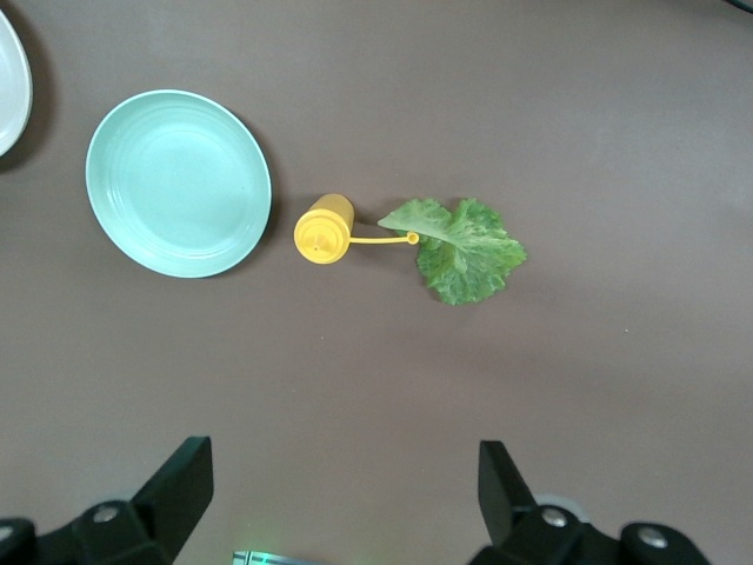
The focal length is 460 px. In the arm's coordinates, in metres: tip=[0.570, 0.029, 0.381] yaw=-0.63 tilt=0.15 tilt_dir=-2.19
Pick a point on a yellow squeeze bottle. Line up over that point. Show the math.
Yellow squeeze bottle: at (322, 238)
Spot straight below the gripper: (365, 249)
Gap right in the picture ~ -0.032 m
Gap up in the picture ~ 0.039 m
Picture right, in the arm's axes = (cos(yaw), sin(yaw)) = (cos(-0.63), sin(-0.63)) = (0.808, -0.589)
Picture up, in the arm's axes = (-sin(yaw), cos(yaw)) = (0.589, 0.808)
Move = gap right * picture right + gap up * picture up = -0.032 * (0.808, -0.589) + 0.039 * (0.589, 0.808) = (-0.003, 0.050) m
Goal = tip + move = (0.570, 0.029) + (-0.003, 0.050) = (0.567, 0.079) m
Distance to move = sqrt((-0.003)**2 + 0.050**2) = 0.050 m
Lined up before moving (within 0.02 m)? 0.050 >= 0.02, so no
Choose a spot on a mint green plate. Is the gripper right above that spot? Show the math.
Mint green plate: at (179, 187)
Spot straight below the gripper: (365, 249)
Gap right in the picture ~ -0.207 m
Gap up in the picture ~ 0.075 m
Picture right, in the arm's axes = (cos(yaw), sin(yaw)) = (cos(-0.63), sin(-0.63)) = (0.808, -0.589)
Picture up, in the arm's axes = (-sin(yaw), cos(yaw)) = (0.589, 0.808)
Move = gap right * picture right + gap up * picture up = -0.207 * (0.808, -0.589) + 0.075 * (0.589, 0.808) = (-0.123, 0.183) m
Goal = tip + move = (0.570, 0.029) + (-0.123, 0.183) = (0.447, 0.212) m
Distance to move = sqrt((-0.123)**2 + 0.183**2) = 0.220 m
Lined up (within 0.02 m)? 0.220 >= 0.02, so no
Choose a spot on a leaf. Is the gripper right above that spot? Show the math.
Leaf: at (466, 259)
Spot straight below the gripper: (365, 249)
Gap right in the picture ~ 0.115 m
Gap up in the picture ~ -0.010 m
Picture right, in the arm's axes = (cos(yaw), sin(yaw)) = (cos(-0.63), sin(-0.63)) = (0.808, -0.589)
Picture up, in the arm's axes = (-sin(yaw), cos(yaw)) = (0.589, 0.808)
Move = gap right * picture right + gap up * picture up = 0.115 * (0.808, -0.589) + (-0.010) * (0.589, 0.808) = (0.087, -0.076) m
Goal = tip + move = (0.570, 0.029) + (0.087, -0.076) = (0.657, -0.047) m
Distance to move = sqrt(0.087**2 + (-0.076)**2) = 0.116 m
Lined up (within 0.02 m)? 0.116 >= 0.02, so no
